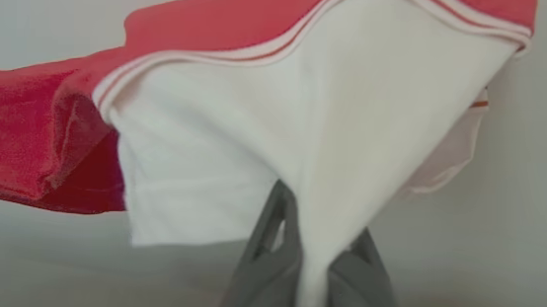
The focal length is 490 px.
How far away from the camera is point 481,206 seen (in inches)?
13.63

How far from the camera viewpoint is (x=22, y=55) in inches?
20.12

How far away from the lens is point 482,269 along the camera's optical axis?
0.372 meters

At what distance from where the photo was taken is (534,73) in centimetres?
28.6

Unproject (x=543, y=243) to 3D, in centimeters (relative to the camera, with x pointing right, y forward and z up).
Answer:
(19.6, 33.6, -6.6)

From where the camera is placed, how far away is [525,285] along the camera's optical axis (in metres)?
0.359

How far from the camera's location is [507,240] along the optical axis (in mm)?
348

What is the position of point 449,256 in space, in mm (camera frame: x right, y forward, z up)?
(141, 380, -83)

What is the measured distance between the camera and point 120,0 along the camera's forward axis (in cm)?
42.2

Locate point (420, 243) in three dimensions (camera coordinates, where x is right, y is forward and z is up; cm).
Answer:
(11.9, 38.9, -7.4)

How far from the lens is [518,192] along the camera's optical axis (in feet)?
1.072

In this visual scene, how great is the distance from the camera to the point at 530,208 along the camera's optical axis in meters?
0.328
